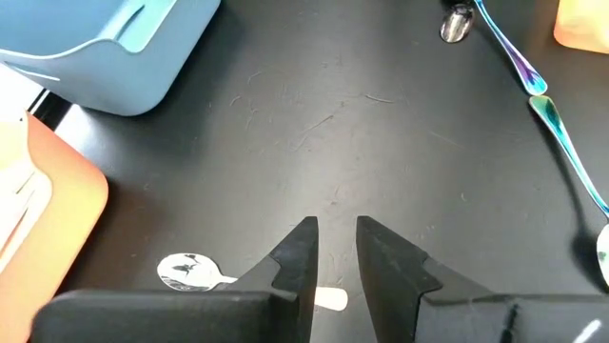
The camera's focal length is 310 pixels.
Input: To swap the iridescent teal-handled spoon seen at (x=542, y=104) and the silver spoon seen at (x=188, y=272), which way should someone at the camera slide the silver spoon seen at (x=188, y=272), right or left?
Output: right
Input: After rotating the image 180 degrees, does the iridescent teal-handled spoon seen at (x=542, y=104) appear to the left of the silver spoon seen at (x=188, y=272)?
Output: yes
